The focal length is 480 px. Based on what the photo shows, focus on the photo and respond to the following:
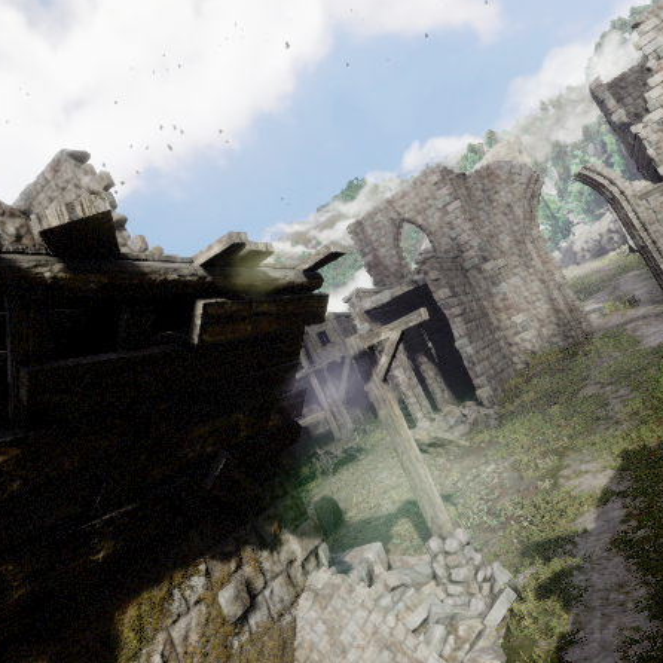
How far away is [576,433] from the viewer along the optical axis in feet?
40.6

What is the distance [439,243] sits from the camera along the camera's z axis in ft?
80.3

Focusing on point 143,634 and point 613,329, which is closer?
point 143,634

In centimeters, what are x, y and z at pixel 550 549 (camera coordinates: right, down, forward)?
(366, 367, 849)

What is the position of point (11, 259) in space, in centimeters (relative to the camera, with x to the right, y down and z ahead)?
(-215, -48, 300)

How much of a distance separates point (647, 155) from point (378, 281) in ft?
41.9

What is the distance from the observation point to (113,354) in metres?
3.98

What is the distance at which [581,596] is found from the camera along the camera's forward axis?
22.9 ft

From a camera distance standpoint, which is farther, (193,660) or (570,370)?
(570,370)

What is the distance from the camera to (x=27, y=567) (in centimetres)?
366

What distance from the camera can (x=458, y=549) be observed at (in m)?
7.70

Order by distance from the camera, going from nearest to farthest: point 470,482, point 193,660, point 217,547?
point 193,660 → point 217,547 → point 470,482

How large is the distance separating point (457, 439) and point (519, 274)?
10.3 metres

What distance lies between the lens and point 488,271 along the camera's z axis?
23450mm

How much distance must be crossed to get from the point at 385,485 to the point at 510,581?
8.67 m

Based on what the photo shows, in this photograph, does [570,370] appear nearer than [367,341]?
No

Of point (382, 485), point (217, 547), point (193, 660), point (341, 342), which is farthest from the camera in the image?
point (341, 342)

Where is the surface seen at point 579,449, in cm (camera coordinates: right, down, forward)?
(572, 274, 1174)

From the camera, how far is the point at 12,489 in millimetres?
3395

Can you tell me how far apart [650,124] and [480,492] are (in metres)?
17.3

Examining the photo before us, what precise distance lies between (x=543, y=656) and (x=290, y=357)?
190 inches

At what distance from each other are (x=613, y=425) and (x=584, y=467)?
2039 millimetres

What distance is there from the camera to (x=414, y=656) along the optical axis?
6464mm
